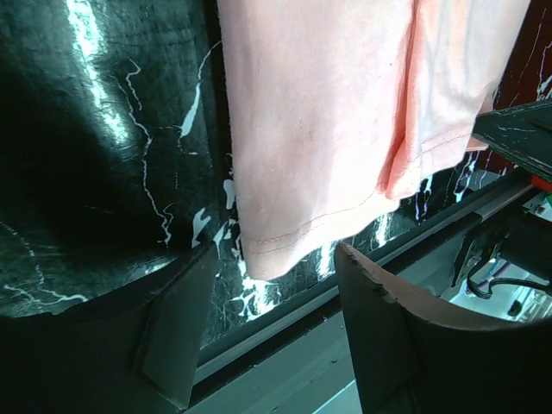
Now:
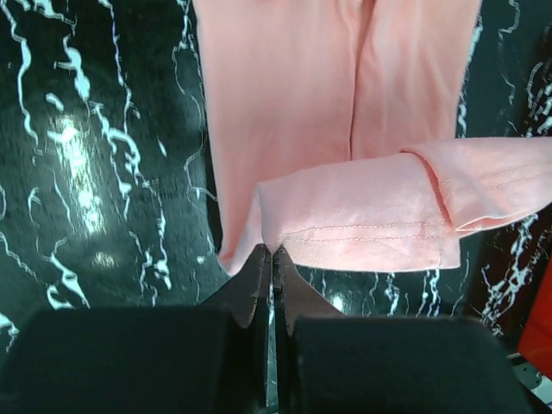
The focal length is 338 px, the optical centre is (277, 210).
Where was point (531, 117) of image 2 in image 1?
out of view
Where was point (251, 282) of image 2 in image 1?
on the gripper
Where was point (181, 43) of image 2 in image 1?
out of view
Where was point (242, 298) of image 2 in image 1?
on the gripper
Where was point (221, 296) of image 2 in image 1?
on the gripper
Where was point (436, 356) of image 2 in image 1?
on the gripper
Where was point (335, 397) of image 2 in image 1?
on the gripper
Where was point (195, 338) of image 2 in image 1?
on the gripper
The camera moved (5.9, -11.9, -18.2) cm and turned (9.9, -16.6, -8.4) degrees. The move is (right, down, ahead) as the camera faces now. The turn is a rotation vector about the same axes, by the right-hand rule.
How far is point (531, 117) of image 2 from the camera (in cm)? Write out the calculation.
Same point in image 1: out of view, so can't triangulate
Depth ≈ 32.8 cm
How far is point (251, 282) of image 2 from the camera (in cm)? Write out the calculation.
Same point in image 1: it moves with the camera, so can't triangulate
Depth ≈ 9.6 cm
